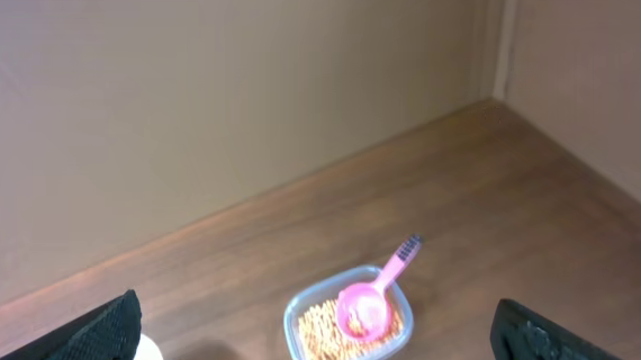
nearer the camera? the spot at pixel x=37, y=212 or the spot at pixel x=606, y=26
The spot at pixel x=606, y=26.
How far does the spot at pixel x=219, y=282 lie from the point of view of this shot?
0.634 m.
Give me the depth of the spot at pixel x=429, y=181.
0.677 m.
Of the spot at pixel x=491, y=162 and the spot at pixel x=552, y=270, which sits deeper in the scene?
The spot at pixel x=491, y=162.
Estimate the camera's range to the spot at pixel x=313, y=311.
0.512 m.
